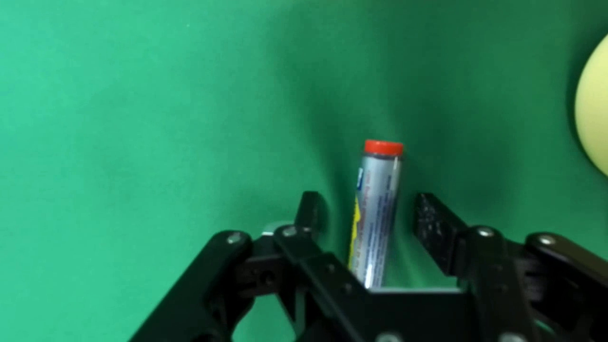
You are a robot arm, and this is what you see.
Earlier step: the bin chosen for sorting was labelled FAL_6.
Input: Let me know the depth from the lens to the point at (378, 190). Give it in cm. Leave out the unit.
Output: 15.5
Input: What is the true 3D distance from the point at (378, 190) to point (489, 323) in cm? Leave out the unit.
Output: 8.5
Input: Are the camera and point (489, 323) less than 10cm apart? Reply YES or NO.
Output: YES
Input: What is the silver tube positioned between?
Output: It is between the two black fingers of the gripper.
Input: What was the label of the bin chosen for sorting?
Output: The chosen bin was labelled FAL_6.
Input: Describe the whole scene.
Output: A black gripper reaches in from the bottom of the view over a plain green surface. A small silver tube with a red end is between its fingers, and part of a pale yellow object shows at the right edge.
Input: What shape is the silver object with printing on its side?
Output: It is a thin, straight cylinder.
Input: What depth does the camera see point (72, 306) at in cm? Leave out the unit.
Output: 17.3
